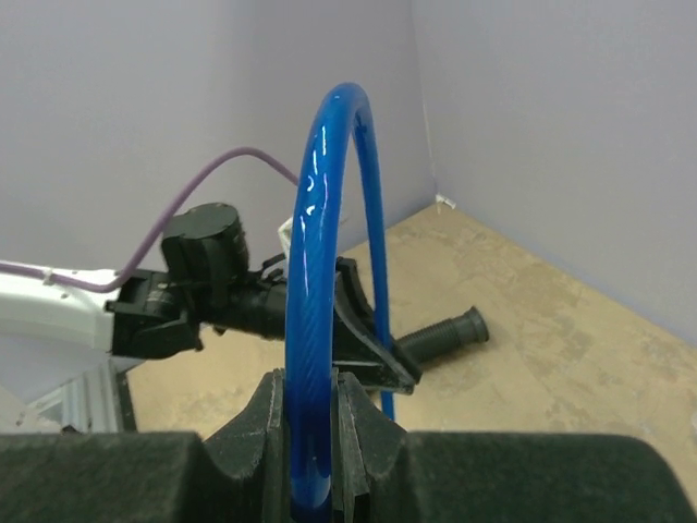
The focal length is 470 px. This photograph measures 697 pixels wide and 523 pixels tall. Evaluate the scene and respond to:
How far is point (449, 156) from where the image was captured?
927 millimetres

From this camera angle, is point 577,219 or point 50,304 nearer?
point 50,304

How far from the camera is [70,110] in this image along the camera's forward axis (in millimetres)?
645

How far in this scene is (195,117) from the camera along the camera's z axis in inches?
28.76

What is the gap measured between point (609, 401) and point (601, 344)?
8.9cm

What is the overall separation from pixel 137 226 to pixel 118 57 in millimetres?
258

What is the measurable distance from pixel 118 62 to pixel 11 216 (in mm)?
276

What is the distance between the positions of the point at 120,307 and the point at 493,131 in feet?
2.077

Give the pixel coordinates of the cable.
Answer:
(313, 251)

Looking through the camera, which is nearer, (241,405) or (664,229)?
(664,229)

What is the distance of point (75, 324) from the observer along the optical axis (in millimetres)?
398

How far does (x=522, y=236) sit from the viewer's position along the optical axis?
33.19 inches

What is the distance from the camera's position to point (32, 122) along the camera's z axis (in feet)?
2.063

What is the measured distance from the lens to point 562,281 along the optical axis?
2.500 ft

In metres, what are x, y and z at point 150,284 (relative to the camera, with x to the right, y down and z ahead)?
(-0.182, 0.022, 0.423)

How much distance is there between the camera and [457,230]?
0.922 m

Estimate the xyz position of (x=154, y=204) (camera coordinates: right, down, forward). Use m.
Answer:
(-0.320, -0.094, 0.760)

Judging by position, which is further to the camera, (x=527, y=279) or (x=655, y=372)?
(x=527, y=279)
